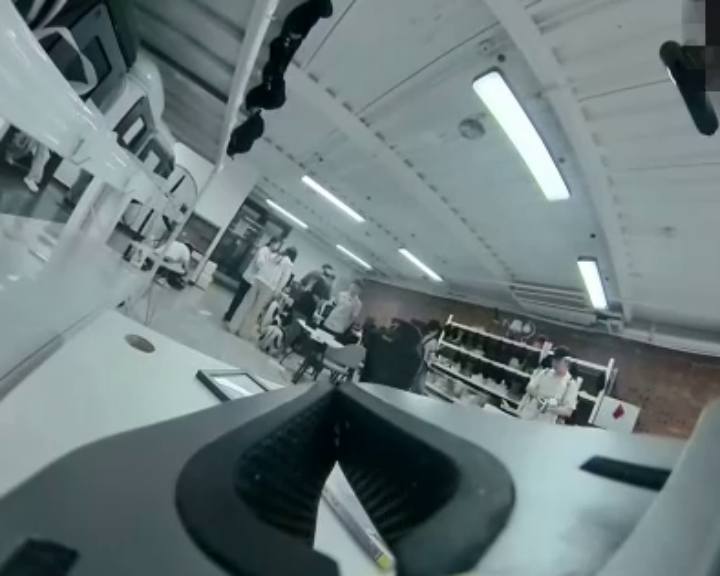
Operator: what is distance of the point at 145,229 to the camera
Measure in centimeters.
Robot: 206.7 cm.
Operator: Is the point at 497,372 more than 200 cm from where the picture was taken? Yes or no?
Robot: Yes.
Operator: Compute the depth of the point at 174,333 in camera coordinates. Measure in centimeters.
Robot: 232.1 cm.
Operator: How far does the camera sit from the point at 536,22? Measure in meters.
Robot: 1.019 m.
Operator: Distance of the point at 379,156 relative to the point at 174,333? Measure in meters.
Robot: 2.869 m.
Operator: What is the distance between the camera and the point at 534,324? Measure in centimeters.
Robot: 435.7 cm.
